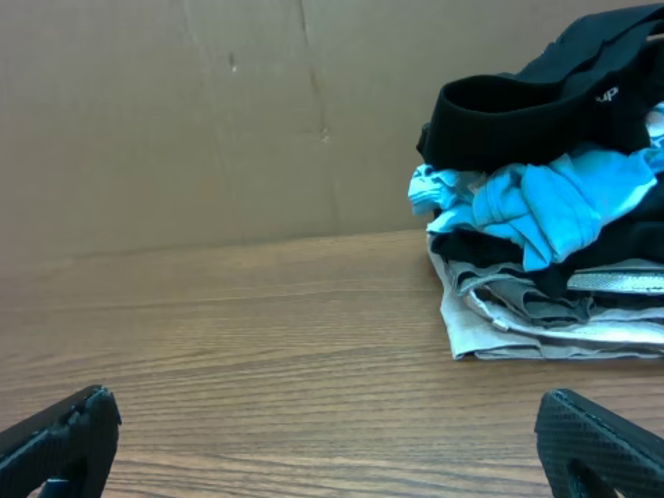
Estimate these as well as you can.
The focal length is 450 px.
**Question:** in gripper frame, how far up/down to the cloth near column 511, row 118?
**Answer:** Shift 2.7 cm up.

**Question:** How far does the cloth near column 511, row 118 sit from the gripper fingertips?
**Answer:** About 26.0 cm straight-line.

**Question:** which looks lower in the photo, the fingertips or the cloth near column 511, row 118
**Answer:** The fingertips are lower in the photo.

